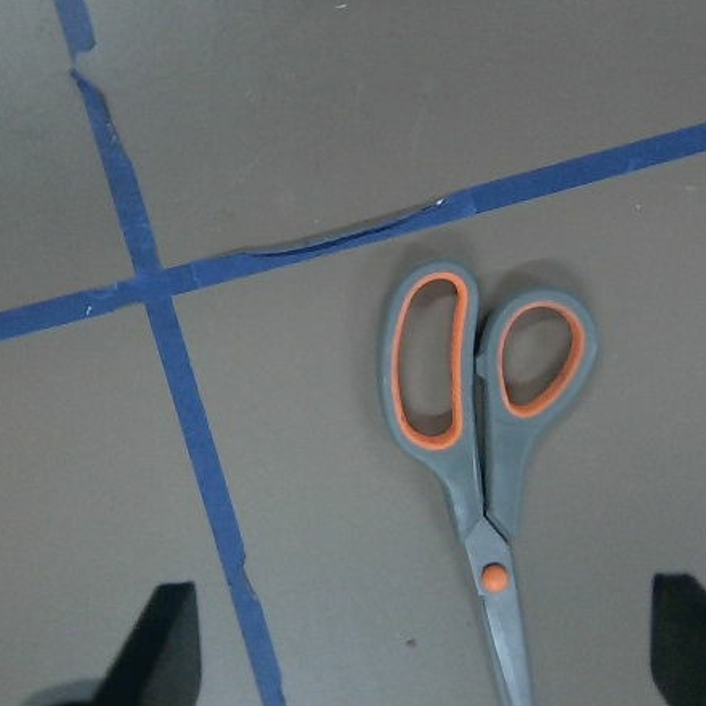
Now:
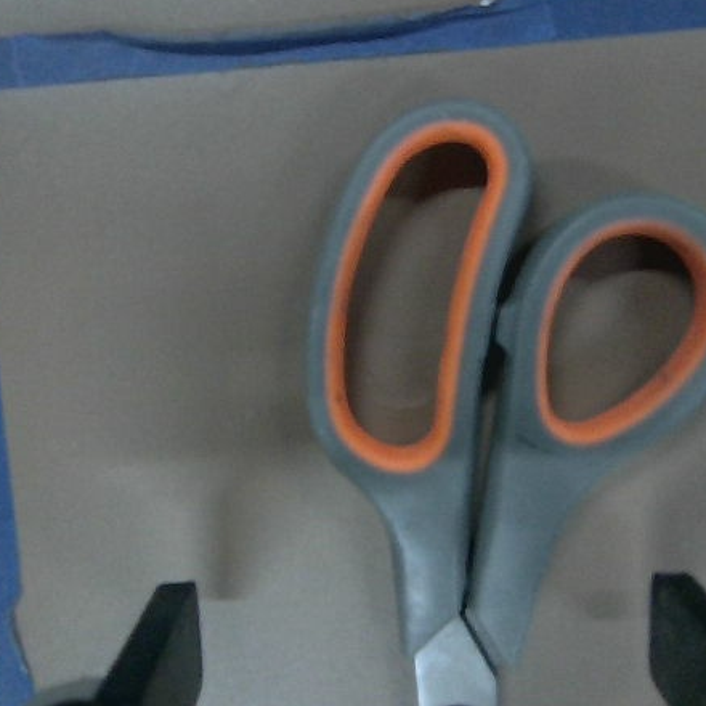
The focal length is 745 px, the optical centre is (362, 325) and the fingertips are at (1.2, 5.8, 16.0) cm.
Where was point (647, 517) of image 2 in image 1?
[569, 446]
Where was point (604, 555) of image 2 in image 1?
[551, 469]
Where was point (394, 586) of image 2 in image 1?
[446, 508]
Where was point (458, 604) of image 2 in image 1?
[481, 510]
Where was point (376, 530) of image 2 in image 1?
[432, 481]
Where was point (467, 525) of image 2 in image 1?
[479, 469]
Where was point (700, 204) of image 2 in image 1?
[565, 284]
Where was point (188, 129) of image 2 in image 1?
[294, 293]
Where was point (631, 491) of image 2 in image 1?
[559, 434]
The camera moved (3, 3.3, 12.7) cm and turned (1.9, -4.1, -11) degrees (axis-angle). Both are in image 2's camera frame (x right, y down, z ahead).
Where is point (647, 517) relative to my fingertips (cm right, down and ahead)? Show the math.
Same point in image 1: (569, 446)
Lens distortion: too large to triangulate
Estimated depth ≈ 14.8 cm
Right of the camera = (x - centre x) · depth / focal length = (647 - 362) · 14.8 / 745 = 5.7 cm
Down from the camera = (y - centre y) · depth / focal length = (517 - 325) · 14.8 / 745 = 3.8 cm
Offset = (right, down, depth) - fingertips = (5.7, 3.8, 14.8) - (1.2, 5.8, 16.0) = (4.5, -2.0, -1.2) cm
If I closed now, would that point be between the fingertips? no
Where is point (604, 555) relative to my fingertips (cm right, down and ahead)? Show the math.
Same point in image 1: (551, 469)
Lens distortion: small, but the point shifts too little to triangulate reliably
Estimated depth ≈ 14.9 cm
Right of the camera = (x - centre x) · depth / focal length = (604 - 362) · 14.9 / 745 = 4.8 cm
Down from the camera = (y - centre y) · depth / focal length = (555 - 325) · 14.9 / 745 = 4.6 cm
Offset = (right, down, depth) - fingertips = (4.8, 4.6, 14.9) - (1.2, 5.8, 16.0) = (3.6, -1.2, -1.1) cm
If I closed now, would that point be between the fingertips? maybe
